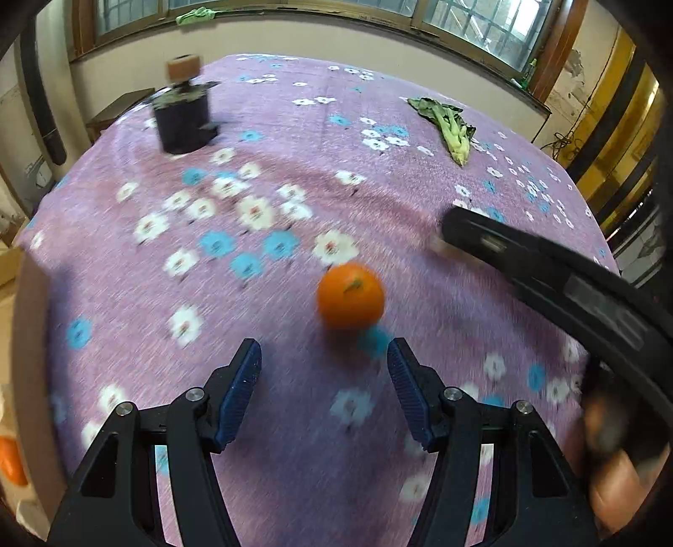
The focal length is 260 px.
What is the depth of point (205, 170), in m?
0.186
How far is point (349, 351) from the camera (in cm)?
13.6
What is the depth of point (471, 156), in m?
0.284
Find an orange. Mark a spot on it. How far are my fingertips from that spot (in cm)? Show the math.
Where the fingertips would meet: pixel (323, 343), depth: about 13.1 cm
Orange: pixel (350, 296), depth: about 12.3 cm
Ahead = object depth - fingertip depth = 12.3 - 13.1 = -0.8 cm
Right of the fingertips: about 1.3 cm
Down from the fingertips: about -2.5 cm
Total distance = sqrt(ahead^2 + right^2 + down^2) = sqrt((-0.8)^2 + 1.3^2 + (-2.5)^2) = 2.9 cm
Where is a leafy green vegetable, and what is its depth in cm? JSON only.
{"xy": [448, 124], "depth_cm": 28.4}
